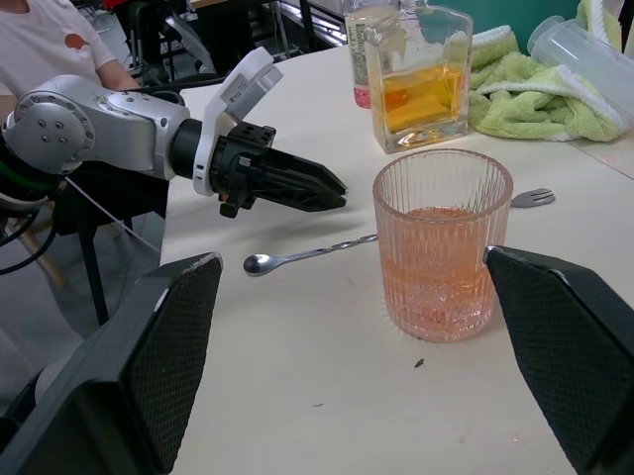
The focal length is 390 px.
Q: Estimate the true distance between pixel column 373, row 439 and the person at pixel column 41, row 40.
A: roughly 125.6 cm
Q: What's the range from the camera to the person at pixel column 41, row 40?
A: roughly 99.8 cm
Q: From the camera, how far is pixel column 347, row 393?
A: roughly 21.6 cm
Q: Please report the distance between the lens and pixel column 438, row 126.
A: roughly 39.6 cm
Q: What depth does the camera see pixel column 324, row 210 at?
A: roughly 32.2 cm
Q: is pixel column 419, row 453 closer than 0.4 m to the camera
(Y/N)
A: Y
